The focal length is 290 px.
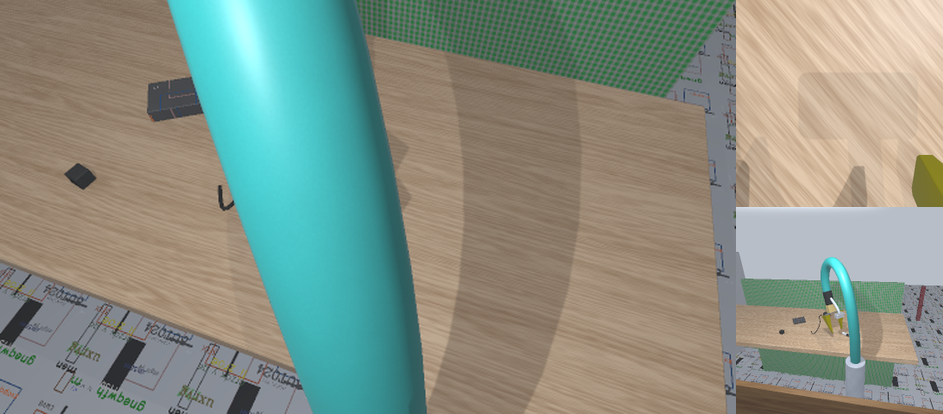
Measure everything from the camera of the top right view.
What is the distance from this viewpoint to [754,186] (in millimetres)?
138

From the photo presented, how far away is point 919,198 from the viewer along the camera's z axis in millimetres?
91

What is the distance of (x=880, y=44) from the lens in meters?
0.14

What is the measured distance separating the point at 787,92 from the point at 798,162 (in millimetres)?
33

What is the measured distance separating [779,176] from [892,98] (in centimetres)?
6.4

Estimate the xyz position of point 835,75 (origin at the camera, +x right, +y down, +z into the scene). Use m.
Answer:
(-0.002, -0.013, 0.136)

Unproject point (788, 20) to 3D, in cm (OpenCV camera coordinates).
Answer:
(-2.3, -3.8, 13.3)

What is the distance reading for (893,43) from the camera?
135 millimetres

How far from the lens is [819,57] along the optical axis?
5.31 inches

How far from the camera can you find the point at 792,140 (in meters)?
0.14

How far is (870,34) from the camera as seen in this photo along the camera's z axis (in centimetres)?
13.5

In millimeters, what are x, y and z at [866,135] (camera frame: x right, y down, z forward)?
(13, 15, 138)

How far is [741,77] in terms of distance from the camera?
13.4cm

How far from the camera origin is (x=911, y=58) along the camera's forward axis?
0.446 feet
